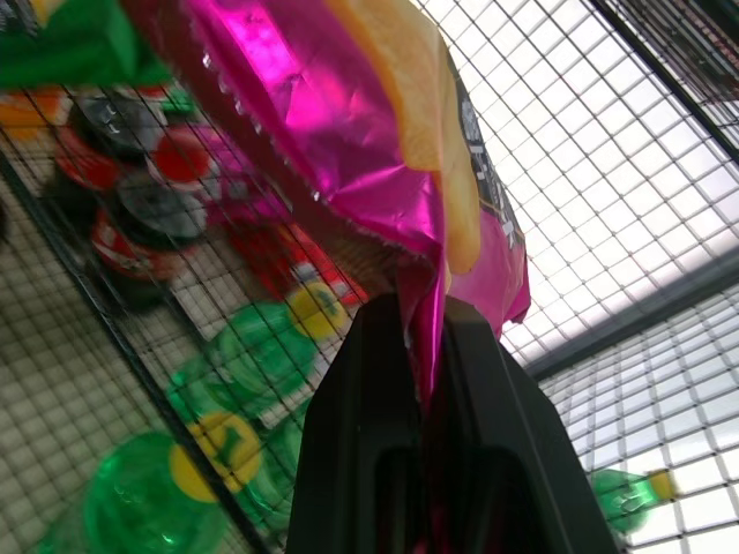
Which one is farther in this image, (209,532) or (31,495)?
(31,495)

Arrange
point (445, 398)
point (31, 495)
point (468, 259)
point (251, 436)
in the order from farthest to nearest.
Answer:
point (31, 495) → point (251, 436) → point (468, 259) → point (445, 398)

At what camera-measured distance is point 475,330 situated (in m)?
0.070

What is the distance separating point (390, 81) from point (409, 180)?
0.018 m

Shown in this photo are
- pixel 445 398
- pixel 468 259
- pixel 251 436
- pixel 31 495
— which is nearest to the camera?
pixel 445 398

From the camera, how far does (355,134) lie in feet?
0.254

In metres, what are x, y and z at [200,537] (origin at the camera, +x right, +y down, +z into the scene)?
(-0.070, 0.114, 0.194)

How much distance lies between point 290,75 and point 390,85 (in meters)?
0.017

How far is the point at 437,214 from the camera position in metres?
0.073

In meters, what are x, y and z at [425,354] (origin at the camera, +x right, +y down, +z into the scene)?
(0.009, 0.012, 0.068)

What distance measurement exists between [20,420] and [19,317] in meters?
0.073

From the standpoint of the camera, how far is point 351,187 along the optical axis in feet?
0.246

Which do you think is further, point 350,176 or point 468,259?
point 468,259

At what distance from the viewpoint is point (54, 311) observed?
32.9cm

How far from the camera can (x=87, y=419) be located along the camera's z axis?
0.997ft

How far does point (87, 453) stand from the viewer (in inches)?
11.48

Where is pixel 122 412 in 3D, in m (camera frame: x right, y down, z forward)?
(-0.170, 0.099, 0.321)

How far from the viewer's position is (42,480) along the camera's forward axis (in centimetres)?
26.8

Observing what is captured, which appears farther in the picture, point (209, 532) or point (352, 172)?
point (209, 532)

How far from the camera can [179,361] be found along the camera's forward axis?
373 millimetres

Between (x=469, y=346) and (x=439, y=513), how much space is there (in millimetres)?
25

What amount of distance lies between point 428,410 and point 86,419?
1.037 feet
